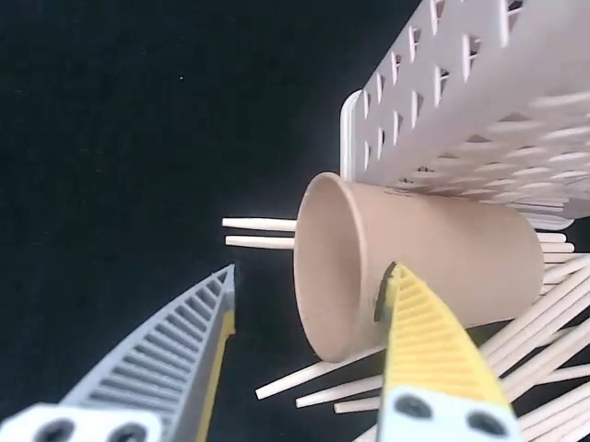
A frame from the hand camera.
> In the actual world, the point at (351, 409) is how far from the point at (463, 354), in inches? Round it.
5
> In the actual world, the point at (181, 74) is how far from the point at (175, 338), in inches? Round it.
7
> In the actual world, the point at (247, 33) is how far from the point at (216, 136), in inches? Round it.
3
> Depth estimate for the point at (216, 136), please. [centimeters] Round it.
22
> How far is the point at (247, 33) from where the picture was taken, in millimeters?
243
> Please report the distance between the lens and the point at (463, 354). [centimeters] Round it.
9
